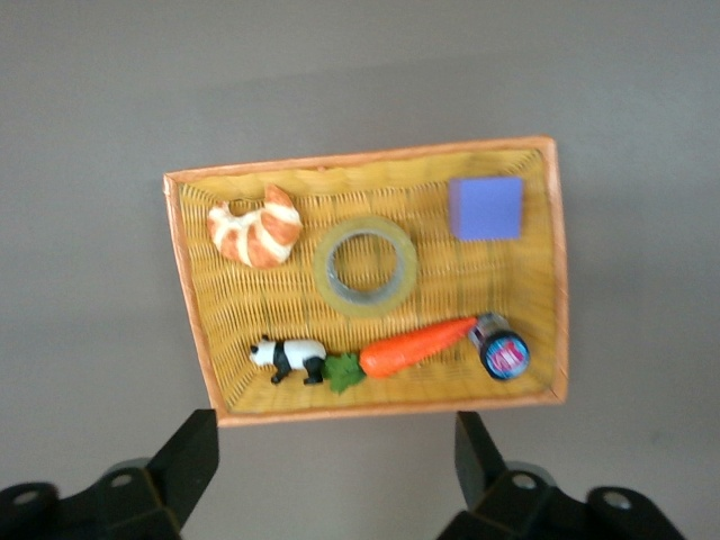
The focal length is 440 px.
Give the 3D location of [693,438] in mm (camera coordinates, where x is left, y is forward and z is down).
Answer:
(-419, 550, 208)

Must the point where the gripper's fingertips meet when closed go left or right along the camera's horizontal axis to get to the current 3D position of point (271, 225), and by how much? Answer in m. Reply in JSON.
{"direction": "left", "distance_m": 0.086}

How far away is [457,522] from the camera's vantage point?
8.5 centimetres

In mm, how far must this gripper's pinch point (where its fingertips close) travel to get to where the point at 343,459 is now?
441

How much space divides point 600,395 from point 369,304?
318mm

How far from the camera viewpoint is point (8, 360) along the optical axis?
0.55 meters

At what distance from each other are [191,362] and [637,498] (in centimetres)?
52.9

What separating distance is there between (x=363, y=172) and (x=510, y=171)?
15.5 cm

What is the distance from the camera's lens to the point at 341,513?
0.58 metres

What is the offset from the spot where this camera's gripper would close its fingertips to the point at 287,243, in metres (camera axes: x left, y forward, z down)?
(0.072, 0.305, -0.096)

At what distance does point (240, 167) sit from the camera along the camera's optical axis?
1.425ft

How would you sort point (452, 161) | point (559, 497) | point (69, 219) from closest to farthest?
point (559, 497) → point (452, 161) → point (69, 219)

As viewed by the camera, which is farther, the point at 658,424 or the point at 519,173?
the point at 658,424

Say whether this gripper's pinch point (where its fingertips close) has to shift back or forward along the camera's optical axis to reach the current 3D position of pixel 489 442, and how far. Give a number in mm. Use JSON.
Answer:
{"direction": "back", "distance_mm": 35}

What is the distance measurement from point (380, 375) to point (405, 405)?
4.5 cm

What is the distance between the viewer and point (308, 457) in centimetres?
56.8

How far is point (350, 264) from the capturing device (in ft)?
1.68

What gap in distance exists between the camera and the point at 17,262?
20.56 inches

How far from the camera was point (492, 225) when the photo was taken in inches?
17.18

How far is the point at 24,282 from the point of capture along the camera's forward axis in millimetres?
527

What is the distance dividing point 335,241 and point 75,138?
1.060 feet

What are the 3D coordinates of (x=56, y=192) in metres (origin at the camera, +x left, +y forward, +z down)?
(0.358, 0.504, -0.096)

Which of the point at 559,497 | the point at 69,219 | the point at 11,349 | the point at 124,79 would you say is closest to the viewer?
the point at 559,497

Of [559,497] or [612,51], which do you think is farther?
[612,51]

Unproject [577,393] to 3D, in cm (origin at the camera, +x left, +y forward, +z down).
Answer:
(-26.7, 54.1, 14.8)

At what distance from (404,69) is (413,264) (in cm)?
21.2

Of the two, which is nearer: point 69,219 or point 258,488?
point 69,219
